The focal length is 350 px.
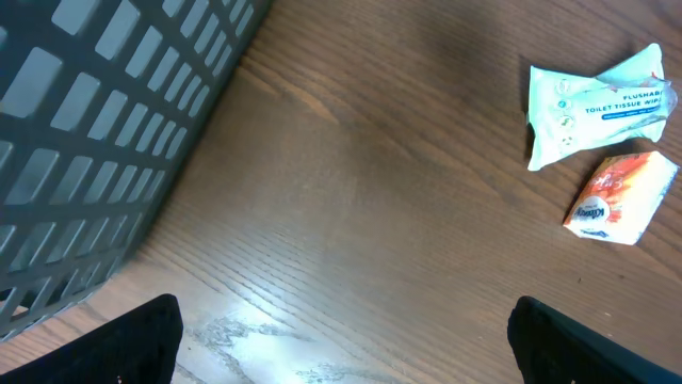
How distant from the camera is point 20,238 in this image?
0.156 metres

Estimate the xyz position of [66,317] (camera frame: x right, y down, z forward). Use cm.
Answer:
(-24.3, 10.9, 30.0)

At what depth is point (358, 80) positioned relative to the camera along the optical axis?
315mm

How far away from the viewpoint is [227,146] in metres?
0.311

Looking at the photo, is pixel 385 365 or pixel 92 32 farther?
pixel 385 365

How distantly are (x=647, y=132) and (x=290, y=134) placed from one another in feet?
0.999

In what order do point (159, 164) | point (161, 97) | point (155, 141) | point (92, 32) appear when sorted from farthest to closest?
point (159, 164)
point (155, 141)
point (161, 97)
point (92, 32)

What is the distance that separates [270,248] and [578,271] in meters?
0.276

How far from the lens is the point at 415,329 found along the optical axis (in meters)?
0.303

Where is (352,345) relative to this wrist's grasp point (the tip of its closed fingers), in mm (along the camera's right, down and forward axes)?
(8, 99, 207)

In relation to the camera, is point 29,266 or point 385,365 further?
point 385,365

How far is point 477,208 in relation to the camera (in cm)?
31.0

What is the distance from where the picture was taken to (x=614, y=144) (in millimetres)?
314

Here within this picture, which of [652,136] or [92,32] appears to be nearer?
[92,32]

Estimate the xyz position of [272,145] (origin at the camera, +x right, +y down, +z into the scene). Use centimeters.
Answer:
(-6.4, -4.3, 31.1)

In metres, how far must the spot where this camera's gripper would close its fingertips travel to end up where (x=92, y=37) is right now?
0.147

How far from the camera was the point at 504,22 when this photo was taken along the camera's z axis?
1.049ft

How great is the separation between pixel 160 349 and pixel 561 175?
1.103 feet

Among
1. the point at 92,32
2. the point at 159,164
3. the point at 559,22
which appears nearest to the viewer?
the point at 92,32

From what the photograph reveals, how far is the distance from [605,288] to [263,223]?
0.311 metres

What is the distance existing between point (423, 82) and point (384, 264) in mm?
168

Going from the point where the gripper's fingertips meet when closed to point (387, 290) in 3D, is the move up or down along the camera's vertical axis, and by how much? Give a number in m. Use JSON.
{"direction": "down", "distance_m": 0.052}

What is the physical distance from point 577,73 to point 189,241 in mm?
386

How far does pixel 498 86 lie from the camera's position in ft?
1.038

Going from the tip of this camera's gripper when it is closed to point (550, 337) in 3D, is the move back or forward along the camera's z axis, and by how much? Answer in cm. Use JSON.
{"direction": "back", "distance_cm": 1.7}

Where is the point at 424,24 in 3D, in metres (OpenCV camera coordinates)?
(0.075, -0.157, 0.319)

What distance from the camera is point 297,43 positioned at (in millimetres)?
317
